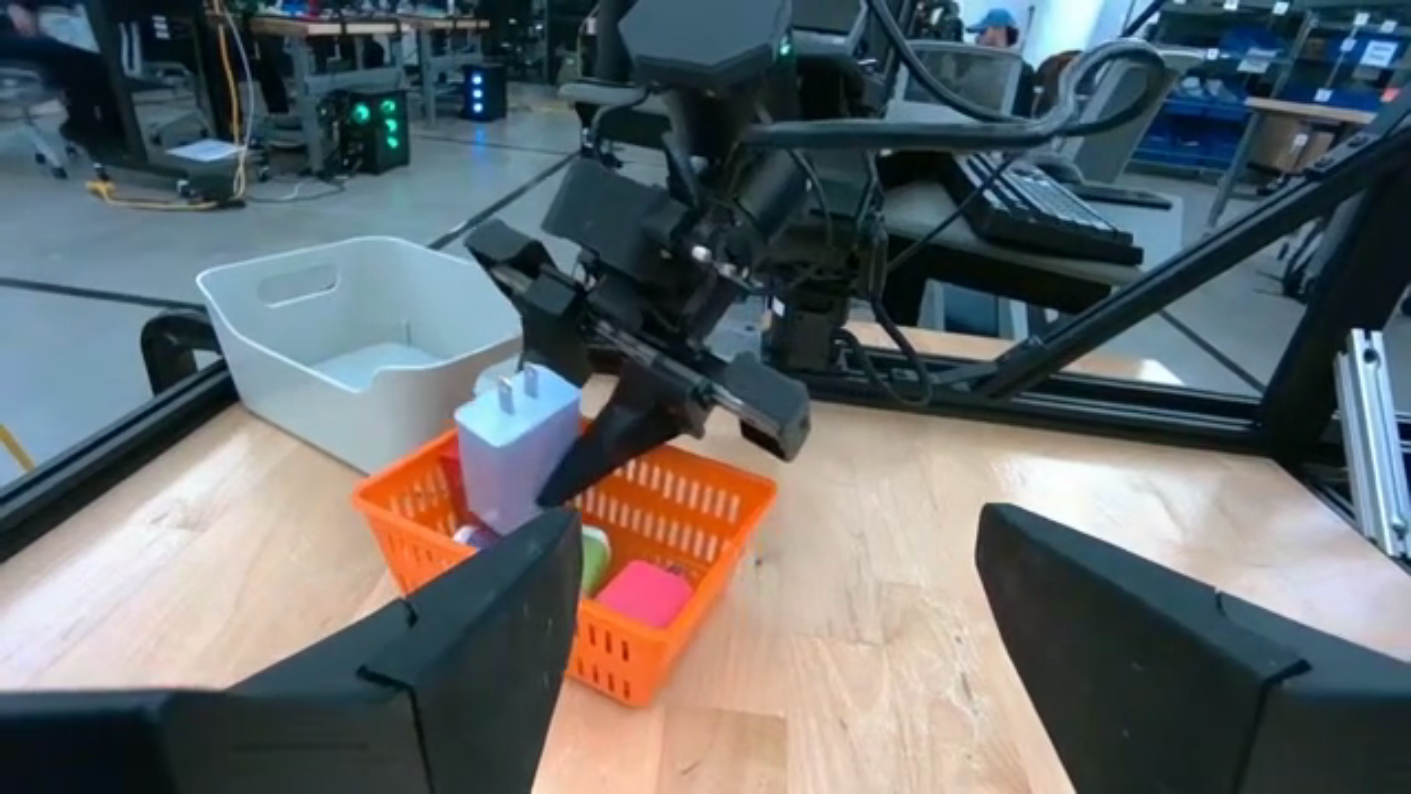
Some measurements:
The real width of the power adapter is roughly 0.05 m.
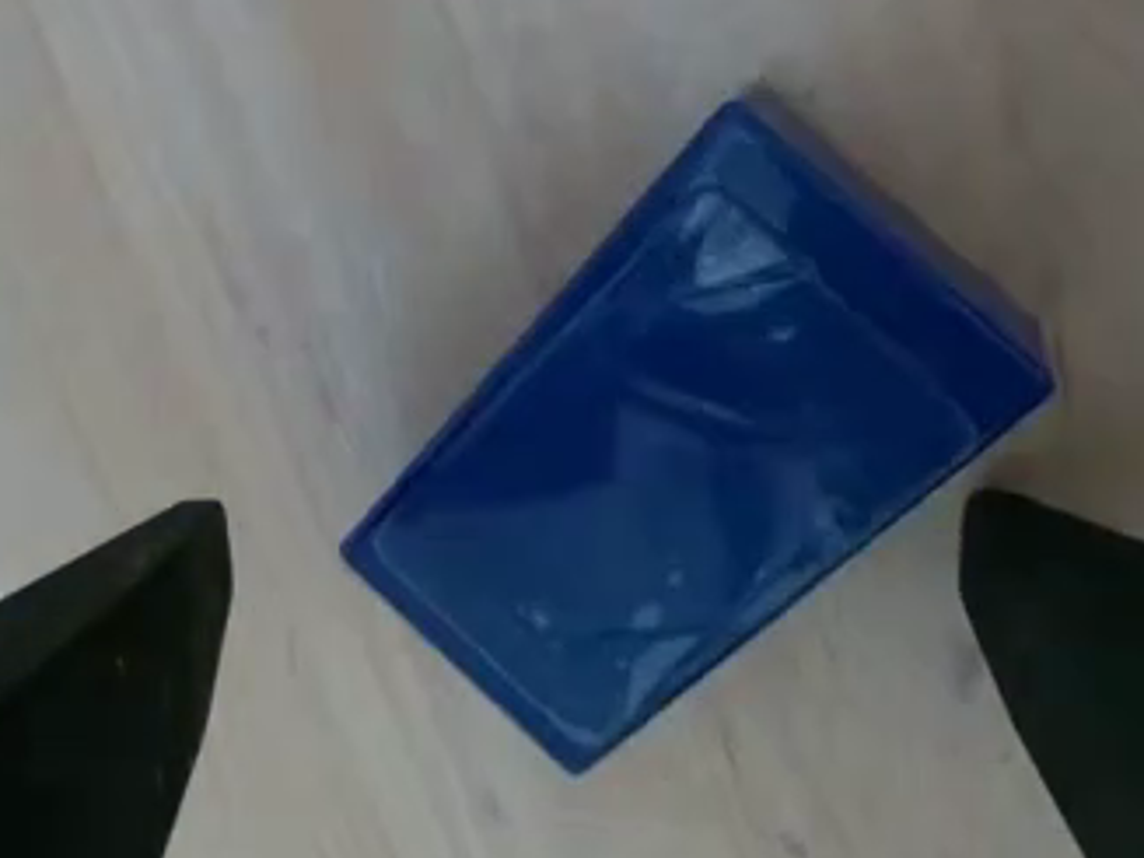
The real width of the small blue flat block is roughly 0.03 m.
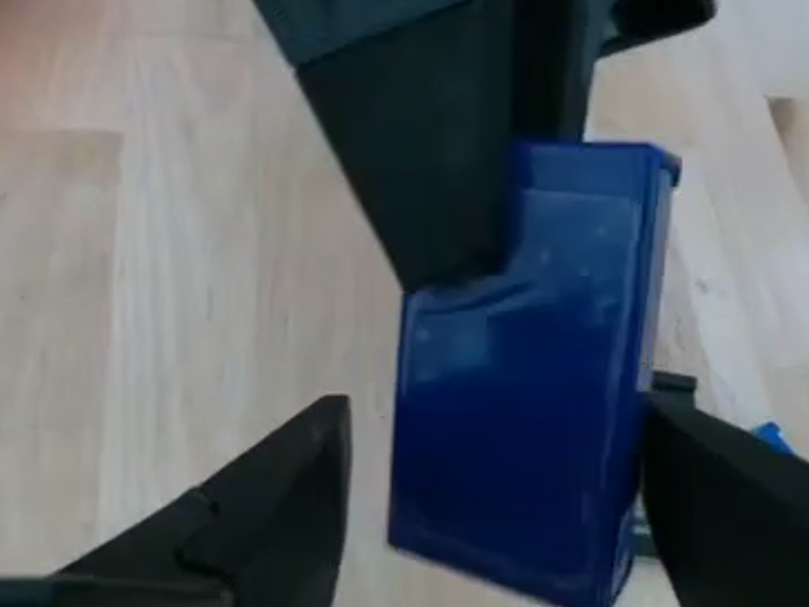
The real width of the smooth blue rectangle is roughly 0.03 m.
